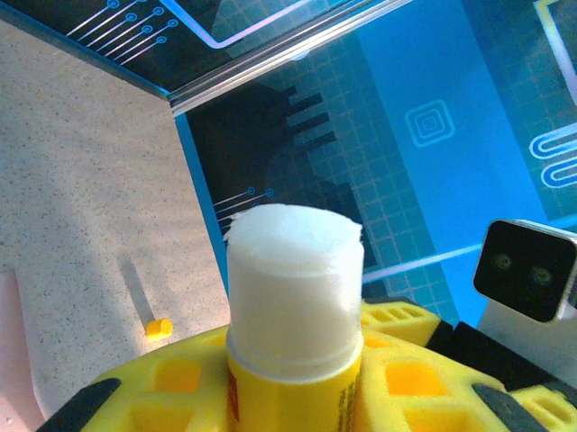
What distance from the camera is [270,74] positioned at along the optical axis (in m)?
0.757

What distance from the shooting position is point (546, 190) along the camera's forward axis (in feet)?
1.971

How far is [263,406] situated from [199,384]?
0.041 ft

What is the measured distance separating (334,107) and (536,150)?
1.219 feet

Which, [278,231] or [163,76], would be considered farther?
[163,76]

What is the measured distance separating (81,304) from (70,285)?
0.025 meters

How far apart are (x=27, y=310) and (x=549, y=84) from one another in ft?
2.682

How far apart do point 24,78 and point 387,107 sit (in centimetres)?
57.9

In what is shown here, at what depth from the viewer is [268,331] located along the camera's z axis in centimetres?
5.9

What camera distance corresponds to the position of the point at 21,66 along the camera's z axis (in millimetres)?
431

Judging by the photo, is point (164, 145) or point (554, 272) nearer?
point (554, 272)

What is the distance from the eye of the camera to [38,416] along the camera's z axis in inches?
12.67

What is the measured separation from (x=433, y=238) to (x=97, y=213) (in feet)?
1.849

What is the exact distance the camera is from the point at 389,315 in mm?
170

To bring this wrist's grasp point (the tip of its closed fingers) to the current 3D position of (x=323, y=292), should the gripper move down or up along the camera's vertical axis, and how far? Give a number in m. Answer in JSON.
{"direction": "up", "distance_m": 0.022}

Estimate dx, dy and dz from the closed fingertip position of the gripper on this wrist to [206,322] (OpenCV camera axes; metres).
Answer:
(-0.144, 0.153, 0.519)

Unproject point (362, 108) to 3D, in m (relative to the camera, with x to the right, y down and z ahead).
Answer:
(0.148, -0.214, 0.698)

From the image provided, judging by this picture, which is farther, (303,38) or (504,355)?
(303,38)

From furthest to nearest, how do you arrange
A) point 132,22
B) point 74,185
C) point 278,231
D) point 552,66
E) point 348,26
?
point 348,26 > point 552,66 > point 132,22 > point 74,185 > point 278,231

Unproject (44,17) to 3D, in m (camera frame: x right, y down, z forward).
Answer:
(-0.347, -0.282, 0.495)

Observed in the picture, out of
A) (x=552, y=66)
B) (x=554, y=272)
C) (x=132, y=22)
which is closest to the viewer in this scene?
(x=554, y=272)

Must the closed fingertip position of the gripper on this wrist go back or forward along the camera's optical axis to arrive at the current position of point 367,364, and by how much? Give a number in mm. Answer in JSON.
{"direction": "back", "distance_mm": 23}

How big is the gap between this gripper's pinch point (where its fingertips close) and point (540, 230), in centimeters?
13.7

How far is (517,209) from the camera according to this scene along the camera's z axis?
615mm

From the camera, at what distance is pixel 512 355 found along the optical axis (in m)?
0.164

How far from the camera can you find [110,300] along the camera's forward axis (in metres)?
0.438

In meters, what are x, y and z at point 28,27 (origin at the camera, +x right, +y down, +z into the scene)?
(-0.351, -0.254, 0.470)
